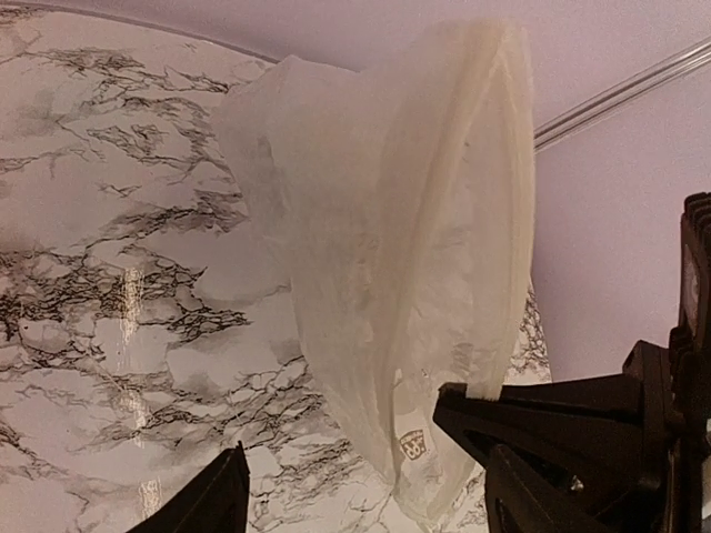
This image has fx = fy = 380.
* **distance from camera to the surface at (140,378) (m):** 0.229
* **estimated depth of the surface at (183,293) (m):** 0.270
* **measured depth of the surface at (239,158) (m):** 0.339
